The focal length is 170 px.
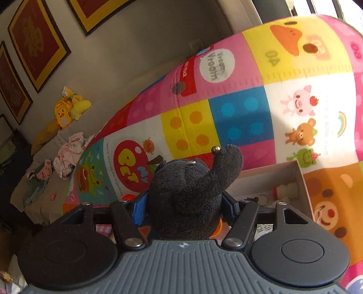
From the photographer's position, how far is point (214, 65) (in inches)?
10.97

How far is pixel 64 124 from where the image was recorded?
48.67 inches

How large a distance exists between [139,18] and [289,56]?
103.5 centimetres

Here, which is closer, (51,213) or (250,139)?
(250,139)

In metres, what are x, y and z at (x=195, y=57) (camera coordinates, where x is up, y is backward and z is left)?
(0.210, -0.328, -0.026)

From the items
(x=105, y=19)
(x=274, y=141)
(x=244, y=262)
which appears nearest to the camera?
(x=244, y=262)

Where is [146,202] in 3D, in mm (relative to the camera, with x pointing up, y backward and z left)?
(-35, -112, 26)

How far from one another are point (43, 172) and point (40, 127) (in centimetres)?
60.7

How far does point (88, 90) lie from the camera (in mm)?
1154

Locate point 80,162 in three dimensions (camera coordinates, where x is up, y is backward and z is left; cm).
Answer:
(-3.3, -50.1, 35.2)

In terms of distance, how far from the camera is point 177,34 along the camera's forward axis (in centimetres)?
87.0

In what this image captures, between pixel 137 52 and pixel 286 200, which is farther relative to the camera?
pixel 137 52

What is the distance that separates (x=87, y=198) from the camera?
47.7 centimetres

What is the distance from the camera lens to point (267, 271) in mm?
40

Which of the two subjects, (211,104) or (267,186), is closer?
(267,186)

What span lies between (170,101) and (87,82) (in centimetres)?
118.8

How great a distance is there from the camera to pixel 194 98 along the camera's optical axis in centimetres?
29.5

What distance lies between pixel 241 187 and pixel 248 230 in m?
0.217

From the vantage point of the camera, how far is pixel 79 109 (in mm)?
1072

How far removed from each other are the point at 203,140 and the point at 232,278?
27.6 cm

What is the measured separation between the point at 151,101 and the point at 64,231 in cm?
32.9

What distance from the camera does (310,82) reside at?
0.208 m

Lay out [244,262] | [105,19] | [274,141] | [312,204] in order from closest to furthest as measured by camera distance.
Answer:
[244,262]
[312,204]
[274,141]
[105,19]
